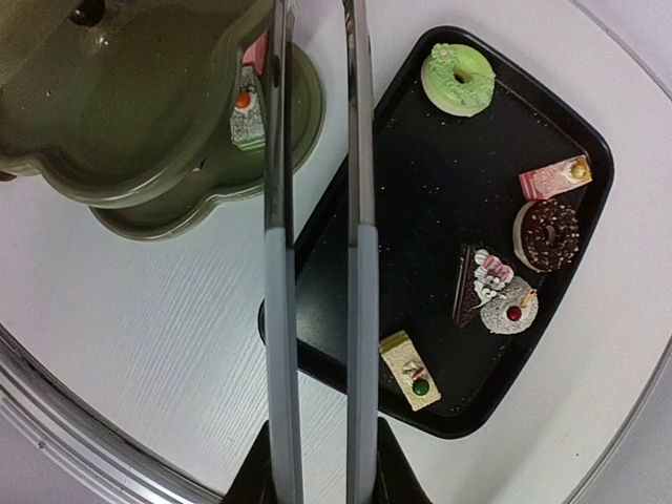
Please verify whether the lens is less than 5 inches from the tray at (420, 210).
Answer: No
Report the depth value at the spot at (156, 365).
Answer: 12.7 inches
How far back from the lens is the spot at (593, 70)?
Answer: 11.9 inches
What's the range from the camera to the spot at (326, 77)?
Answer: 12.0 inches
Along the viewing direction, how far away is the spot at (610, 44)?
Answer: 11.7 inches
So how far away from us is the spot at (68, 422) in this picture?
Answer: 12.5 inches
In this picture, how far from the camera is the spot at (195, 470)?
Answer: 13.0 inches
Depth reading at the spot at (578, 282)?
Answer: 12.4 inches
